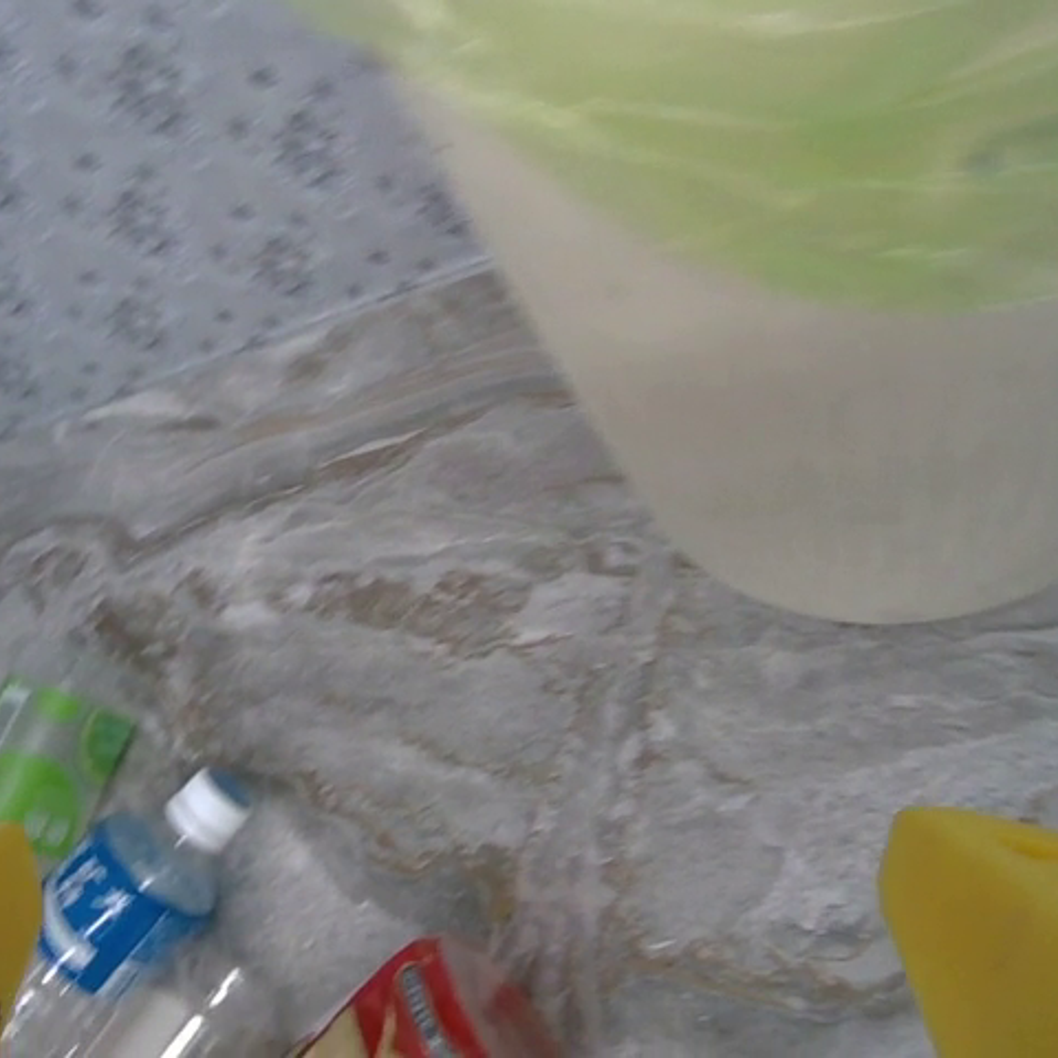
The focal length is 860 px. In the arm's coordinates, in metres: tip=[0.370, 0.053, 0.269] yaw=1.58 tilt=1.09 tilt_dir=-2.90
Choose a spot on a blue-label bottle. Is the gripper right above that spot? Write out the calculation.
Blue-label bottle: pixel (113, 900)
Where the gripper would land: (761, 1022)
Error right in the picture ≈ -0.230 m
Error up in the picture ≈ 0.047 m
Picture right, in the arm's axes = (cos(yaw), sin(yaw)) = (cos(1.58), sin(1.58)) = (-0.009, 1.000)
Picture up, in the arm's axes = (-sin(yaw), cos(yaw)) = (-1.000, -0.009)
Move = error right × picture right + error up × picture up = -0.230 × (-0.009, 1.000) + 0.047 × (-1.000, -0.009) = (-0.045, -0.230) m
New position = tip + move = (0.370, 0.053) + (-0.045, -0.230) = (0.325, -0.177) m
Distance to move = √((-0.045)² + (-0.230)²) = 0.234 m
Lined up (within 0.02 m)? 0.234 ≥ 0.02, so no
